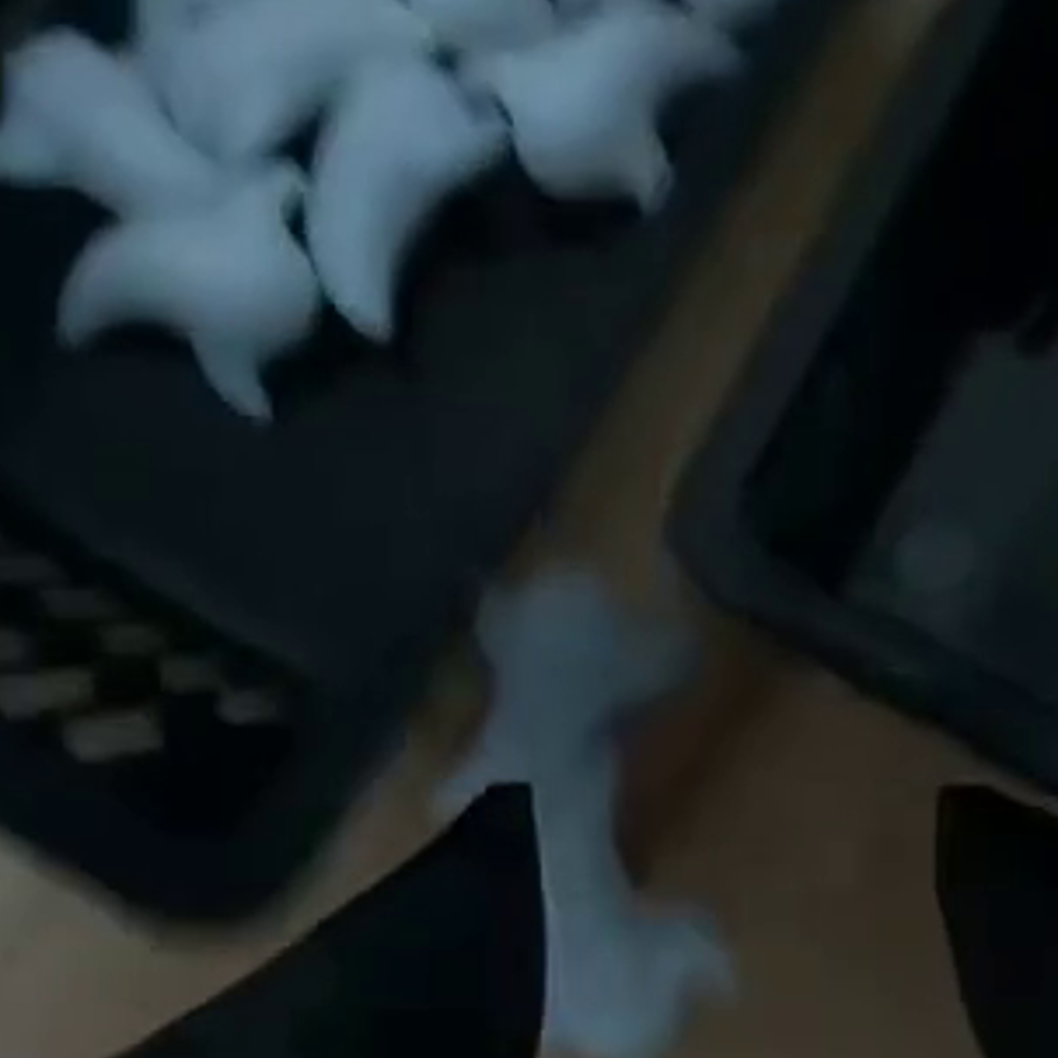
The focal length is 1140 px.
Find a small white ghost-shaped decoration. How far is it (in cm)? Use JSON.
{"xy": [200, 274], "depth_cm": 12.8}
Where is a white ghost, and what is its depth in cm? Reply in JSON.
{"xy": [82, 137], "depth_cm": 13.0}
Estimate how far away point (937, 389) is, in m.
0.134
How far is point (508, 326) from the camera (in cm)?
13.4
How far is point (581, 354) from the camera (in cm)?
13.3
